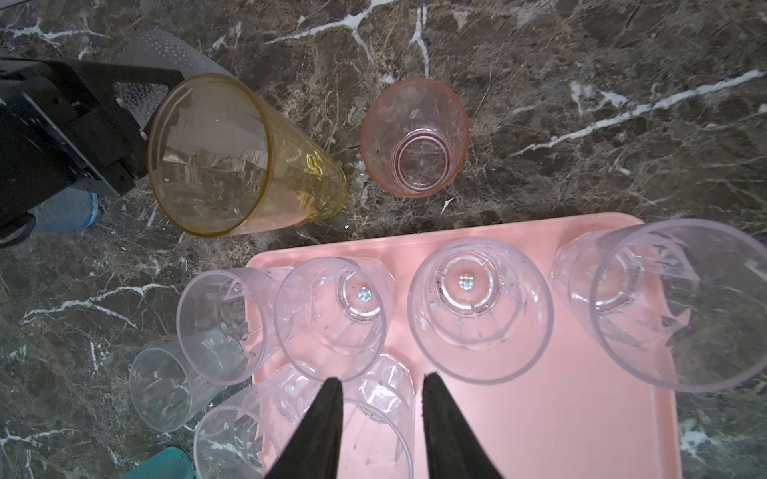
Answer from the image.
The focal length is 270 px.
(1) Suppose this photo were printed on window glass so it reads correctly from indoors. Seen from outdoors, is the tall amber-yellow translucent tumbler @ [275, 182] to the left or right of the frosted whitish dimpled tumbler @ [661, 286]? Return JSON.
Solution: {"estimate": "right"}
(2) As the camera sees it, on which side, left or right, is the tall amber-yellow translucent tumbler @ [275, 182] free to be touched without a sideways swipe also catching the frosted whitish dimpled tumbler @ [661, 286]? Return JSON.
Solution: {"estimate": "left"}
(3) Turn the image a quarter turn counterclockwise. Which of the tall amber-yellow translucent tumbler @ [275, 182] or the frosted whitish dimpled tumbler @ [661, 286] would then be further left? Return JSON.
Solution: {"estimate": "the tall amber-yellow translucent tumbler"}
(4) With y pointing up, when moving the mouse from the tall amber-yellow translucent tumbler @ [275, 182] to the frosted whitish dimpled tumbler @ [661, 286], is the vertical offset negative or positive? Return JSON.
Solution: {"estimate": "negative"}
